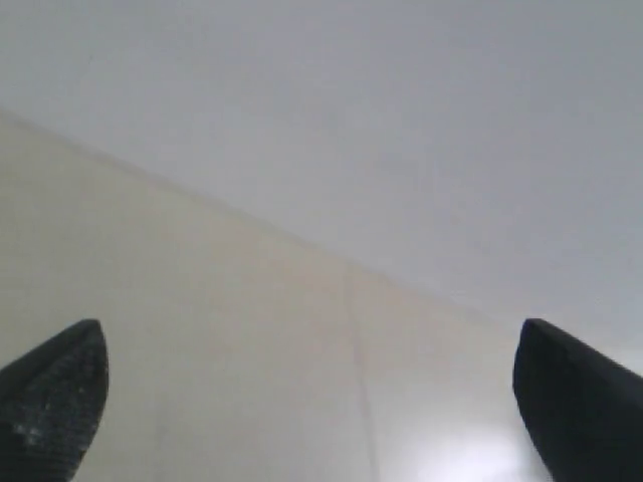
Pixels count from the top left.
### farther from camera: point (222, 238) or point (572, 462)?
point (222, 238)

### Say how far point (171, 269) is from point (45, 229). (Unit: mm)
101

### Can you tell how far point (135, 316) is from the camera? (Unit: mm)
378

### Distance of point (45, 229) from the lens? (Unit: mm)
356

### So how far away from us is point (575, 363) in this picture? (Unit: mm)
96

